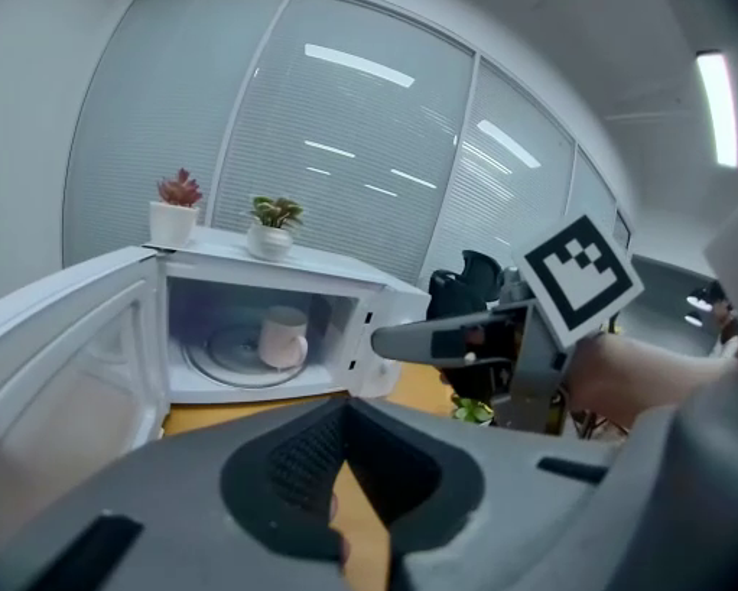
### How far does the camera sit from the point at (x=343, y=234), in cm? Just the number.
99.6

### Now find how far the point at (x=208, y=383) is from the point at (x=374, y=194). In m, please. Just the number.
0.973

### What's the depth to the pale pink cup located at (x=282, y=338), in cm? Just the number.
34.4

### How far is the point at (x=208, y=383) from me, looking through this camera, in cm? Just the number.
27.6

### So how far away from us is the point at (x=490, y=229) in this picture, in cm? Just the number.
119.0

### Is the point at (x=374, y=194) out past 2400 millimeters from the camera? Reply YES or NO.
NO

